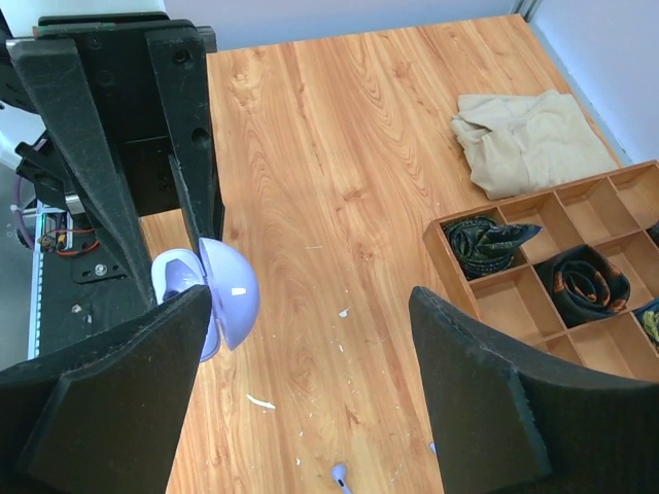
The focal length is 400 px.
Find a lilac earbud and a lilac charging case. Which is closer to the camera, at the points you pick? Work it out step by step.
Lilac earbud: pixel (340, 470), depth ≈ 40.2 cm
Lilac charging case: pixel (222, 270), depth ≈ 15.7 cm
Depths: 15.7 < 40.2
Closer to the camera: lilac charging case
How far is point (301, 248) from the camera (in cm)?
51.6
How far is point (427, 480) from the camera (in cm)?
41.0
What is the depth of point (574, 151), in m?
0.58
